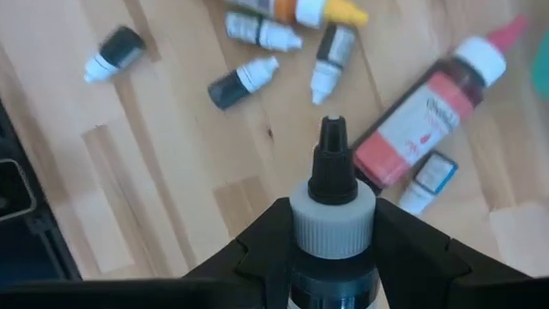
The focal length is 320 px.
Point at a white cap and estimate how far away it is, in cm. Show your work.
Position in the image: (475, 52)
Opposite edges: (464, 40), (500, 76)
Apparent size = sqrt((500 - 464)^2 + (76 - 40)^2) = 51 px
Actual size ≈ 2.7 cm
Depth = focal length * actual size / apparent size = 320 * 2.7 / 51 = 16.9 cm
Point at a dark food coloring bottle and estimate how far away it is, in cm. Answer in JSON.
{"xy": [122, 48], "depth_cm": 21.6}
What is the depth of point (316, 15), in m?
0.186
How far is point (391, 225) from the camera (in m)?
0.084
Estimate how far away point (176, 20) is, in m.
0.222
